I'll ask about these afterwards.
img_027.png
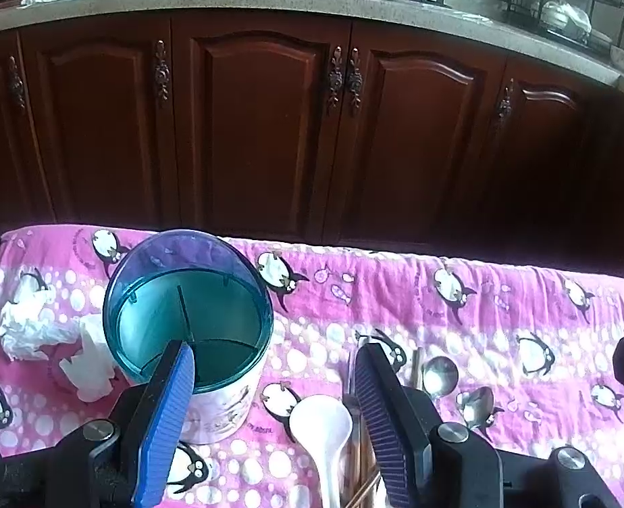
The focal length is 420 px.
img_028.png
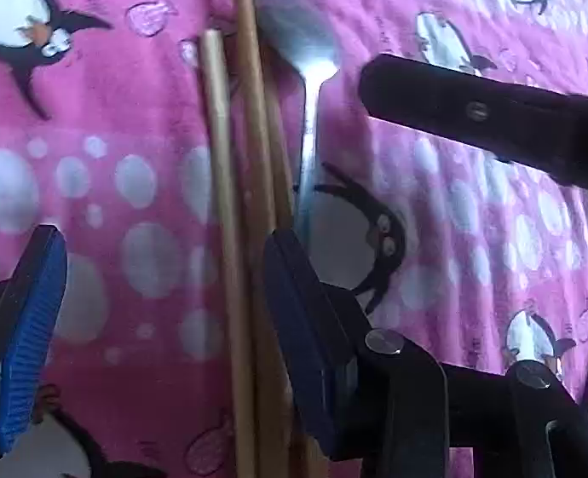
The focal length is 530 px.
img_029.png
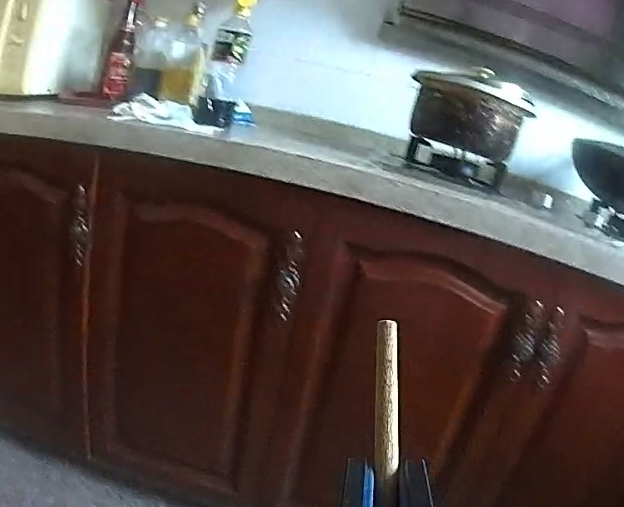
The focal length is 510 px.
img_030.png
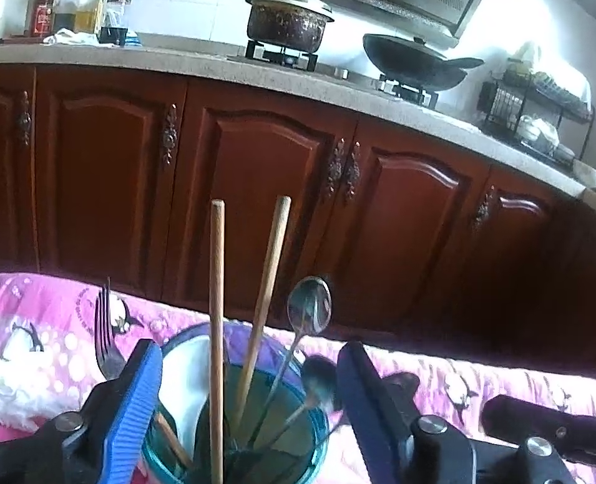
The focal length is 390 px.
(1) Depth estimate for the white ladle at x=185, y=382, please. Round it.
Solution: 23 centimetres
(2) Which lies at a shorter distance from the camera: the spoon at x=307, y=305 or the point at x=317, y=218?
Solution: the spoon at x=307, y=305
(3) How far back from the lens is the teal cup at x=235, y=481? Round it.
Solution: 21 centimetres
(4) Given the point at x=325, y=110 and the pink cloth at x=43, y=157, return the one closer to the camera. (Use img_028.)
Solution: the pink cloth at x=43, y=157
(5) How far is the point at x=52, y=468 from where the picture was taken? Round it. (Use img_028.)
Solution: 12 centimetres
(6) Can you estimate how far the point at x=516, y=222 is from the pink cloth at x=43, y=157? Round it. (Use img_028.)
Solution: 19 centimetres
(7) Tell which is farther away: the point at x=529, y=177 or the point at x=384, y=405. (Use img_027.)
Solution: the point at x=529, y=177
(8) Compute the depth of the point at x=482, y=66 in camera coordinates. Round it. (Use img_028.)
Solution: 24 centimetres
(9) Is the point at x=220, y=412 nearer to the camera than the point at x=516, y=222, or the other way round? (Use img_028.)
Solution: the point at x=220, y=412
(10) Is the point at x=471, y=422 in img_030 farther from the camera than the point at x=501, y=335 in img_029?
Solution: no
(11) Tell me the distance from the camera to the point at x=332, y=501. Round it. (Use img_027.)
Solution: 29 centimetres
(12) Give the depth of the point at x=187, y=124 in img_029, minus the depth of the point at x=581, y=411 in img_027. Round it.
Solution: 49 centimetres
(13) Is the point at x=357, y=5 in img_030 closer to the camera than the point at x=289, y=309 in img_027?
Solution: no
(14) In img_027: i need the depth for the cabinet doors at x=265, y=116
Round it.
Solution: 95 centimetres
